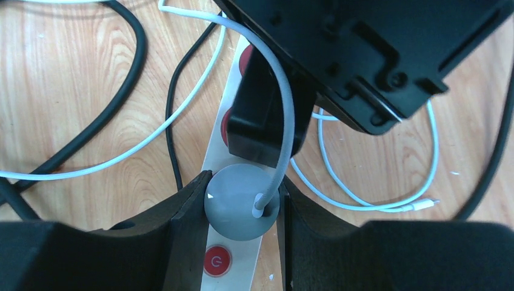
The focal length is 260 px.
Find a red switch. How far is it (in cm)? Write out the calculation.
Position in the image: (216, 260)
Edge pixels: (216, 275), (218, 245)
Size in pixels = √((218 - 216)² + (275 - 245)²) = 30 px
True size ≈ 1.7 cm
Distance from the camera = focal length × true size / size in pixels = 260 × 1.7 / 30 = 14.7 cm
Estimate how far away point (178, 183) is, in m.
0.177
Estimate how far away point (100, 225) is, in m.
0.168
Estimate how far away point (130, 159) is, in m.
0.178
